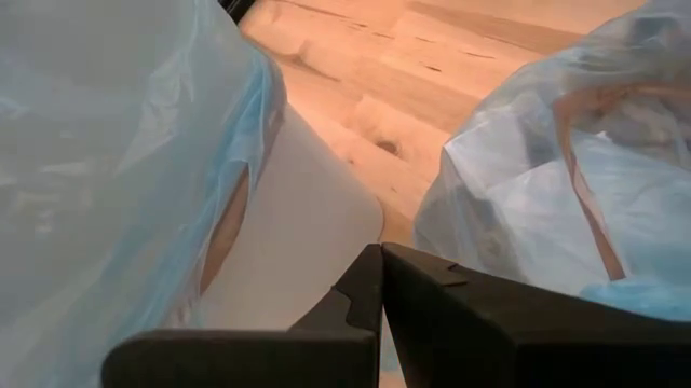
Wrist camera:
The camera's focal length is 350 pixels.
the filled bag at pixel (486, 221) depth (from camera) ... 20.3 cm
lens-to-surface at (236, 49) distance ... 15.2 cm
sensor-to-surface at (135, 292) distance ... 13.1 cm
